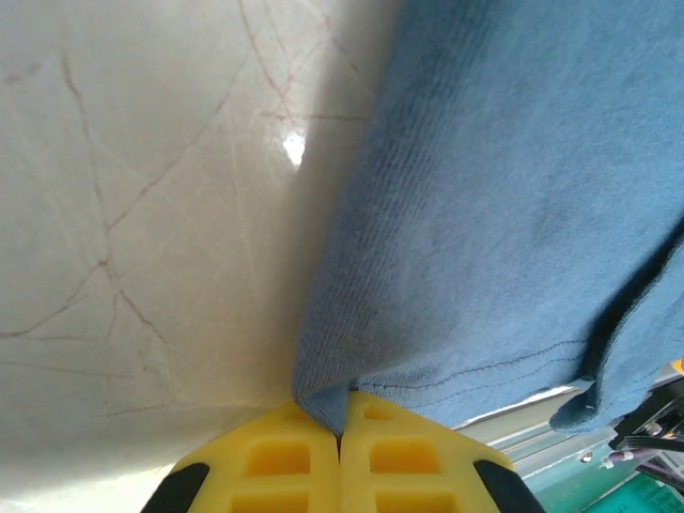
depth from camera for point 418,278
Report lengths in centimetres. Maybe 7.2 cm.
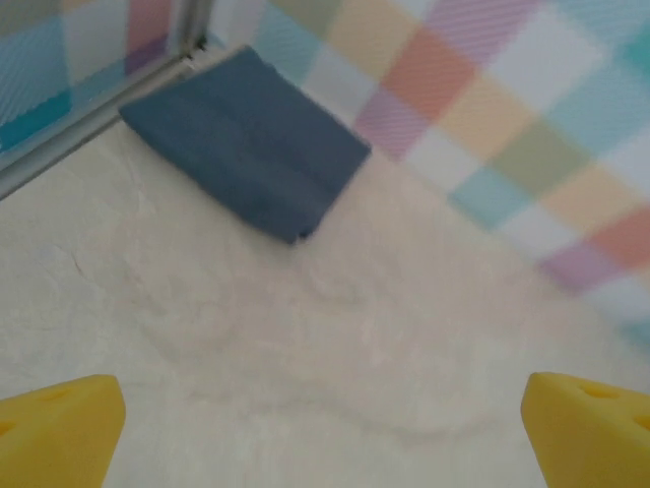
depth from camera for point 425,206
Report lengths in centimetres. Maybe 55.5 cm.
